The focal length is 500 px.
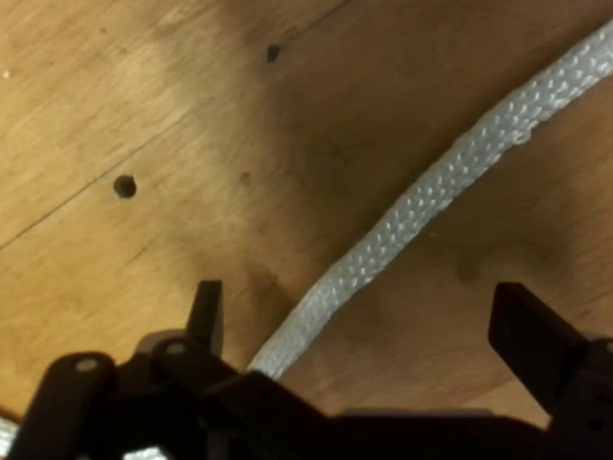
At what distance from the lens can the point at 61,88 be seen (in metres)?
0.191

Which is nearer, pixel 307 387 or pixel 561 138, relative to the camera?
pixel 561 138

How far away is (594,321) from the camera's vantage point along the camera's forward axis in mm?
196

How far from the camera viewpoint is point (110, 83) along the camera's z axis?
7.47 inches

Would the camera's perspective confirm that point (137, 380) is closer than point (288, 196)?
Yes

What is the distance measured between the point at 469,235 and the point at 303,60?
89 millimetres

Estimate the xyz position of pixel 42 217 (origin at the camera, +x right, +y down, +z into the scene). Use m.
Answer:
(-0.110, -0.005, 0.200)

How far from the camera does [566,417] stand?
0.296ft

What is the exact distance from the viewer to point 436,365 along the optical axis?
201 millimetres

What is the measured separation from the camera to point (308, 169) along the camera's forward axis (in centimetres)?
19.1

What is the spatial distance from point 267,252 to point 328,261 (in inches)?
0.95

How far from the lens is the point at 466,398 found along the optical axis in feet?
0.666

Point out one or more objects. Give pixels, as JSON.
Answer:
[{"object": "thick rope", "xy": [412, 210]}]

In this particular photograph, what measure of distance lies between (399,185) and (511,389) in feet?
0.296

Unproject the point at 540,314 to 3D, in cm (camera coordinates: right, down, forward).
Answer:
(6.2, 2.3, 14.0)

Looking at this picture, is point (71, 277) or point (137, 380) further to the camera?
point (71, 277)

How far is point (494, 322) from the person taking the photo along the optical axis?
0.164 meters

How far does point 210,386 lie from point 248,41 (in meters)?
0.134
